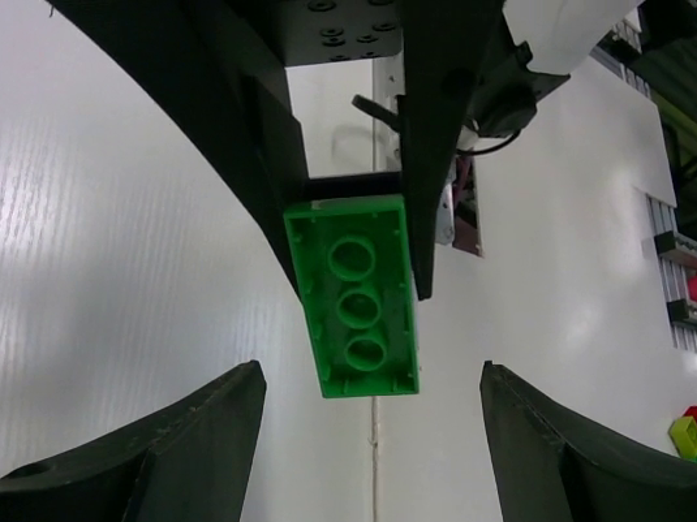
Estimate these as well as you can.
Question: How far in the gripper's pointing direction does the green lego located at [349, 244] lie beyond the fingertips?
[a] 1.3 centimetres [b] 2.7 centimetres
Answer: b

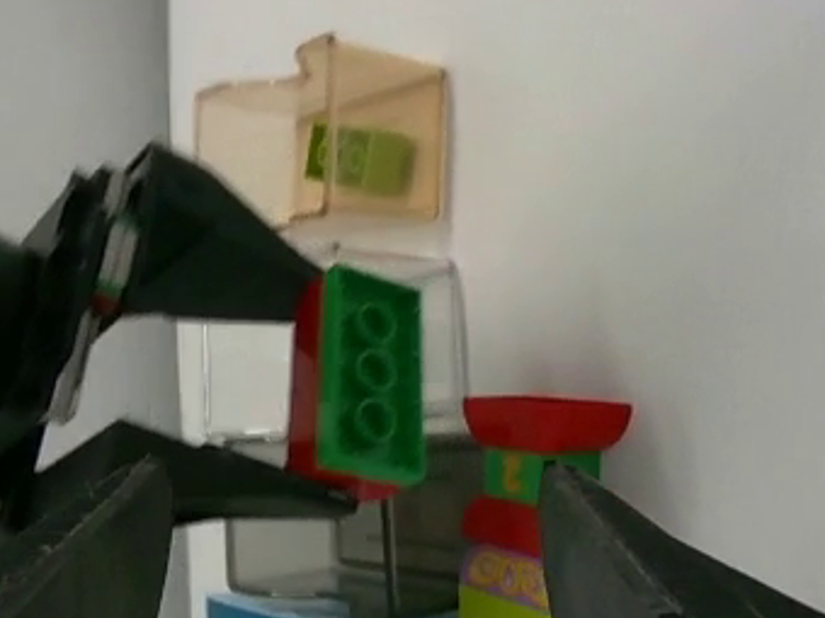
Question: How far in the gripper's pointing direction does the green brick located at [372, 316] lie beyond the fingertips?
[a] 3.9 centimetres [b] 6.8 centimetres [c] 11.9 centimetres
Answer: c

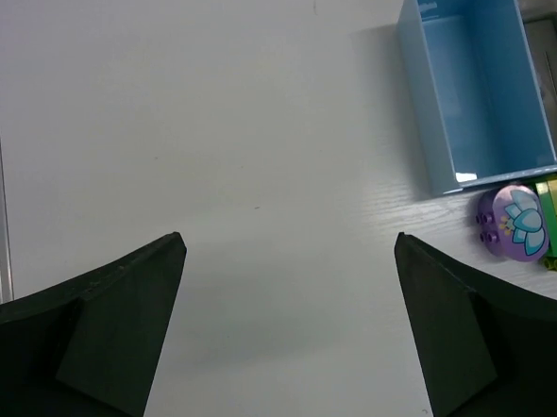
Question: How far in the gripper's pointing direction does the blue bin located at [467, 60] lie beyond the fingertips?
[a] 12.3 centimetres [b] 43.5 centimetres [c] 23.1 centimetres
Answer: c

